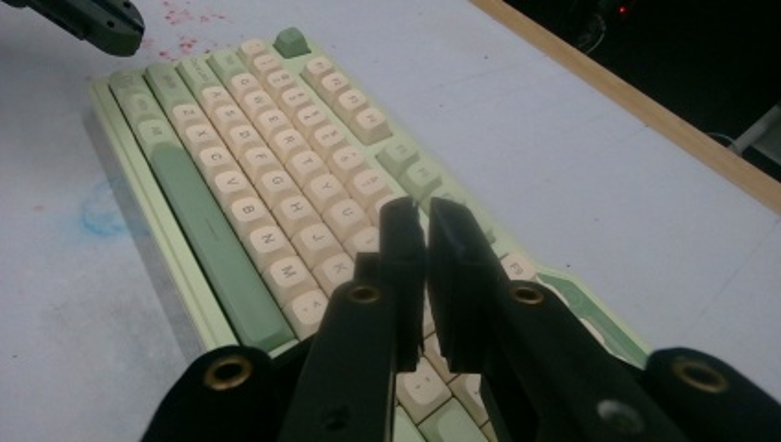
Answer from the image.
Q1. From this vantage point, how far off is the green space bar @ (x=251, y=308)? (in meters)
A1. 0.154 meters

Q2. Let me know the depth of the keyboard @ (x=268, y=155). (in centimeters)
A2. 20.4 centimeters

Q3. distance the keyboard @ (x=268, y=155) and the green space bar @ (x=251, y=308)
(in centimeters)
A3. 8.4 centimeters

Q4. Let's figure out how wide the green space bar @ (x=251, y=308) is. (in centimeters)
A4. 1.8 centimeters

